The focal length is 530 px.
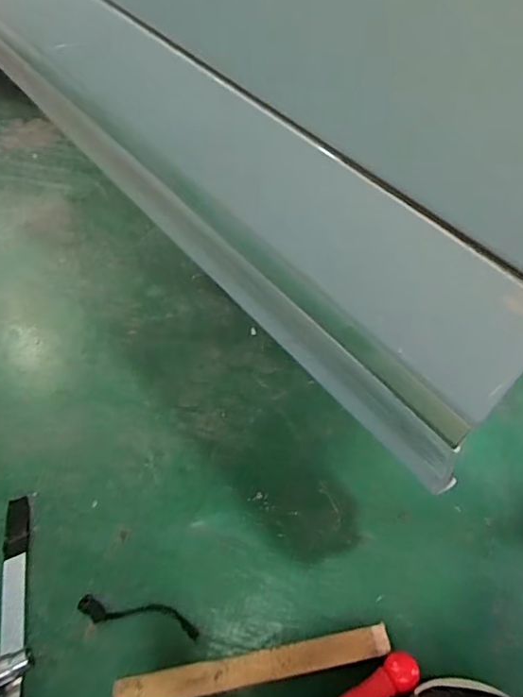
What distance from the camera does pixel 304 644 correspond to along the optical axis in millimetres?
557

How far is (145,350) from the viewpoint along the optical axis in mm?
728

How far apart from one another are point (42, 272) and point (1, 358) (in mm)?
155

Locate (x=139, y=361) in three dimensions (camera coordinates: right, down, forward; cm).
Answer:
(-16.6, 1.8, 72.1)

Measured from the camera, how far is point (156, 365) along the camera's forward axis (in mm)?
720

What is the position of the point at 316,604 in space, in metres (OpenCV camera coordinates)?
(0.061, 0.286, 0.588)

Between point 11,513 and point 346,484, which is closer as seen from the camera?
point 11,513

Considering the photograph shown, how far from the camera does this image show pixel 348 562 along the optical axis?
2.047 ft

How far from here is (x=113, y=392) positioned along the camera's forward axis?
27.60 inches

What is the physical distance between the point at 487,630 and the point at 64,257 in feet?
2.452

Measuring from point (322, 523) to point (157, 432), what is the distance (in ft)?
0.768

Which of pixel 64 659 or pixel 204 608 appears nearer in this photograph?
pixel 64 659

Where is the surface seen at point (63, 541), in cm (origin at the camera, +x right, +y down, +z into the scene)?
(-22.2, 21.7, 59.0)

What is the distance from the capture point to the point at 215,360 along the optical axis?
0.734 m

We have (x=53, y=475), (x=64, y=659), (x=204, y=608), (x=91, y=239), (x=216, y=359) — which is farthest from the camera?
(x=91, y=239)

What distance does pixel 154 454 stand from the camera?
66.0cm

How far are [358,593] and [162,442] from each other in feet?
0.961

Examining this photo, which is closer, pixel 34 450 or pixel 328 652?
pixel 328 652

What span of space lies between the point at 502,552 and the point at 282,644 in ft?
0.938

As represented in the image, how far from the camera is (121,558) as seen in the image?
586 mm

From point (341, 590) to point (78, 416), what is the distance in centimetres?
38.5

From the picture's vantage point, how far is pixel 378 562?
623 millimetres

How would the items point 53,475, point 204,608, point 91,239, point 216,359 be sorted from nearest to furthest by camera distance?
point 204,608
point 53,475
point 216,359
point 91,239
